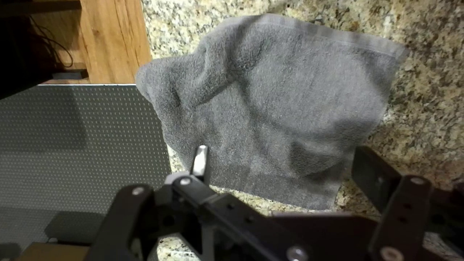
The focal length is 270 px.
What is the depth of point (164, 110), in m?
0.389
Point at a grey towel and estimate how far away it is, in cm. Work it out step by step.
Position in the image: (275, 98)
Edges: (135, 77), (371, 130)
Size in pixels = √((371 - 135)² + (130 - 77)²) = 242 px
Real size ≈ 36.2 cm
Depth = focal length × real size / size in pixels = 270 × 36.2 / 242 = 40.4 cm
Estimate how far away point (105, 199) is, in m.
1.735
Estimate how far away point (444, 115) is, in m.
0.399
